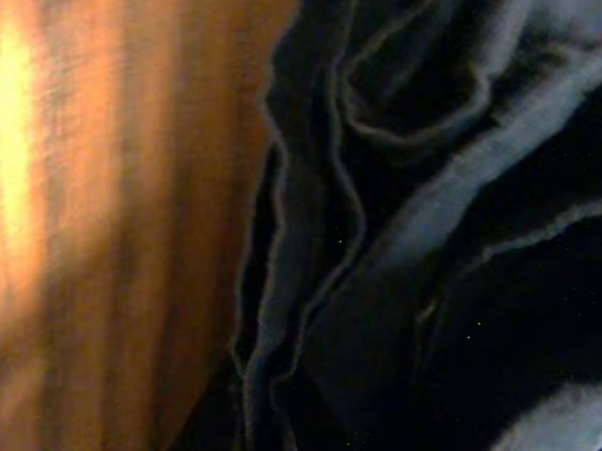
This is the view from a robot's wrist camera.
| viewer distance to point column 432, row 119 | 4 inches |
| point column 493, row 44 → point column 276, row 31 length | 2 inches |
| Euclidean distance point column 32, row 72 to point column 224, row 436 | 2 inches |
